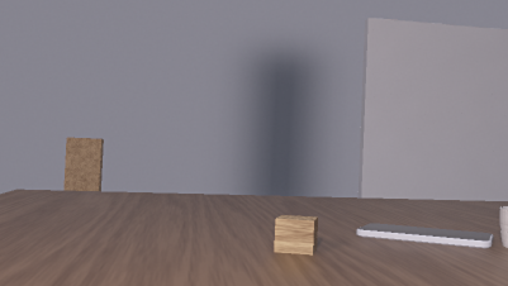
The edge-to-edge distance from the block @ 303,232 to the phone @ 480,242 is 0.110 m.
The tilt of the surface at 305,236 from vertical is 0°.
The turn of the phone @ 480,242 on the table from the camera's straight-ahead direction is 65°.
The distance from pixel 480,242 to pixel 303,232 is 0.210 m.
